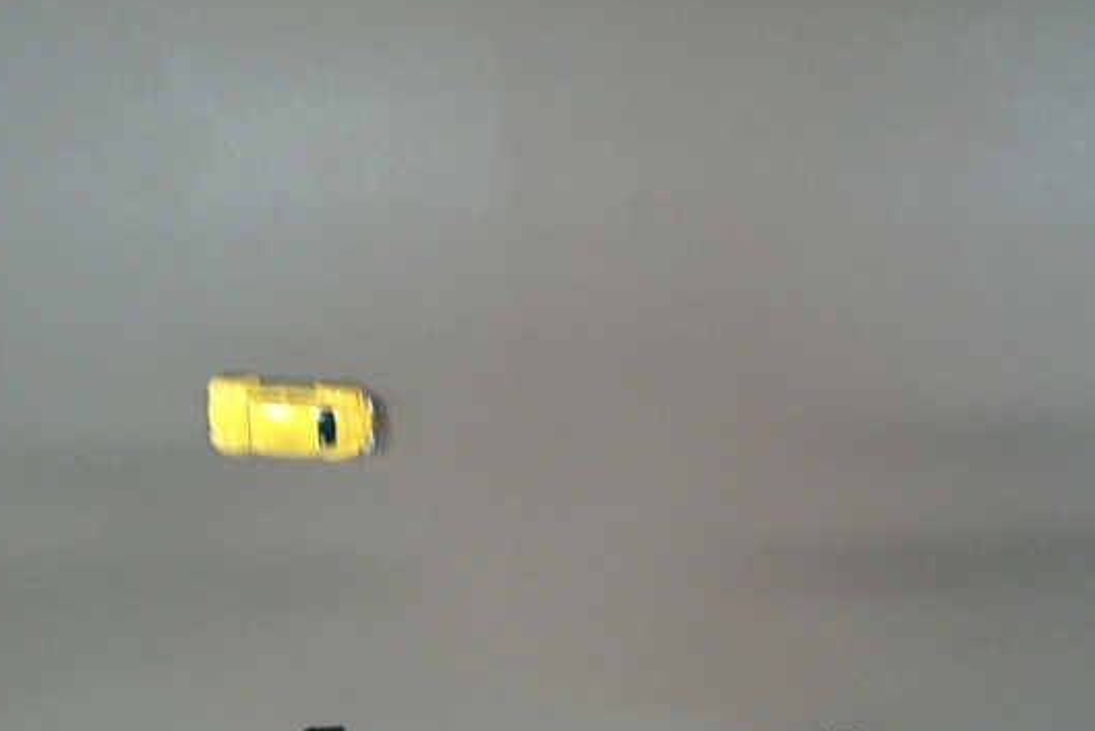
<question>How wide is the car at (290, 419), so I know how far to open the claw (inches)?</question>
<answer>It measures about 1.8 inches.</answer>
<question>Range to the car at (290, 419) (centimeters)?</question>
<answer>About 49.7 centimeters from the camera.</answer>
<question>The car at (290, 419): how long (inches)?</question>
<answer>Looks like 4.1 inches.</answer>
